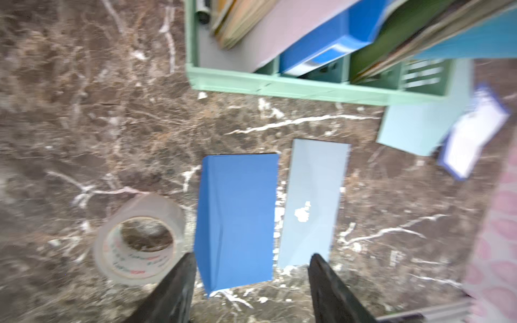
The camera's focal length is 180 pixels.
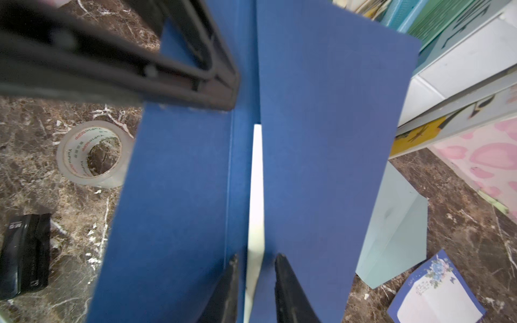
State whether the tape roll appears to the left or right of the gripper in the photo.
left
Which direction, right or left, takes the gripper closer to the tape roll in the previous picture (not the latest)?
left
